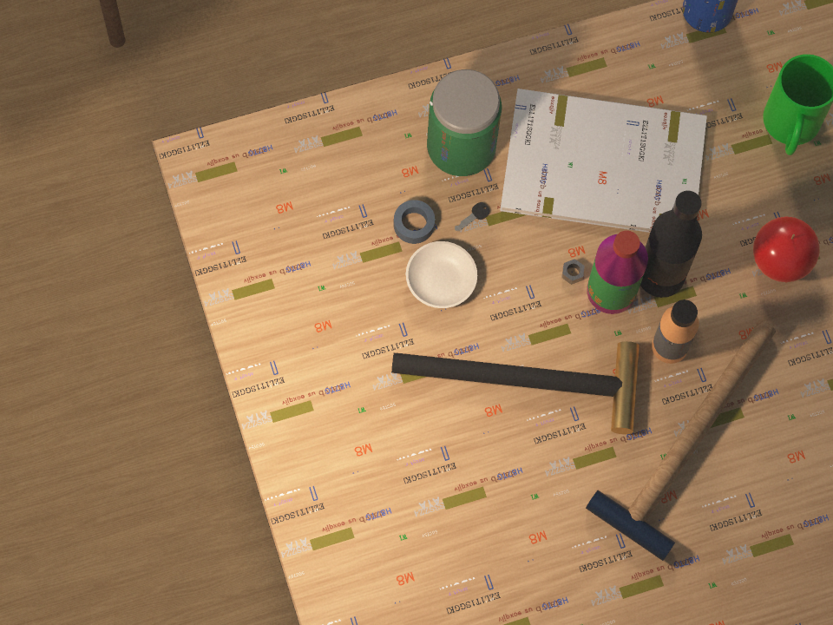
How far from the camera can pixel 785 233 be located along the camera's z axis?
2.531 metres

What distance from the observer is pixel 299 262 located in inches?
101.64

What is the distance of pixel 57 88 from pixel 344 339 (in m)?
1.328

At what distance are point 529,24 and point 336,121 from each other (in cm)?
117.1

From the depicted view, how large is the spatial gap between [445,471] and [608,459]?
197 millimetres

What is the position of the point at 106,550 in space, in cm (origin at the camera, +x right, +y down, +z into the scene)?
(-50.7, 38.9, 339.7)

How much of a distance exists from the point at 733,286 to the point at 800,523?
30.8 cm

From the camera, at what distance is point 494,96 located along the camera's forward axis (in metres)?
2.512

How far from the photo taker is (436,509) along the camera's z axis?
2479 millimetres

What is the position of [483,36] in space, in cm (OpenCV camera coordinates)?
(12.1, -49.7, 373.5)

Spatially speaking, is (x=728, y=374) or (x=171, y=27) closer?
(x=728, y=374)

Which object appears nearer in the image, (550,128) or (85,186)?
(550,128)

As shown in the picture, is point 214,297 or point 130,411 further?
point 130,411

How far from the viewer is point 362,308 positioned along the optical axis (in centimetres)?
256.3

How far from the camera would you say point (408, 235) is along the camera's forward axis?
8.455 ft

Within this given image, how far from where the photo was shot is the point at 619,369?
2521 mm

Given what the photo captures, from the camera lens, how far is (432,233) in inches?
102.33
